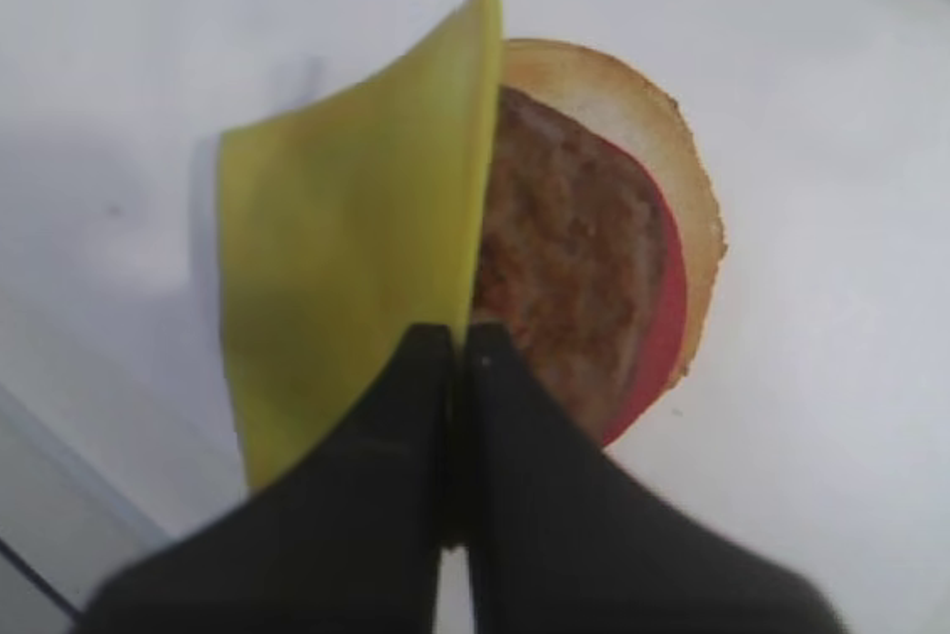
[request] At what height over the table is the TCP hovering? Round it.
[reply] approximately 8cm
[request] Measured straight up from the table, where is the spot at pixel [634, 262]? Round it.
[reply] approximately 4cm
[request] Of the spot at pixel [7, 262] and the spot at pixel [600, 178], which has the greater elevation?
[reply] the spot at pixel [600, 178]
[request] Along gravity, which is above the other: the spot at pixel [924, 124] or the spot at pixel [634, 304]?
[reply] the spot at pixel [634, 304]
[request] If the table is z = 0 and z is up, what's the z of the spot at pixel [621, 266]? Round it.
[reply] approximately 4cm
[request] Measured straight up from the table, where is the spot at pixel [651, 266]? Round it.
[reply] approximately 4cm
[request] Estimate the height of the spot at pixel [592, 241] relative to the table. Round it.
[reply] approximately 4cm
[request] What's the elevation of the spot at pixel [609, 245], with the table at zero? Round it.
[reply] approximately 4cm
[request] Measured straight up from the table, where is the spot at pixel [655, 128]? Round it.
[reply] approximately 2cm
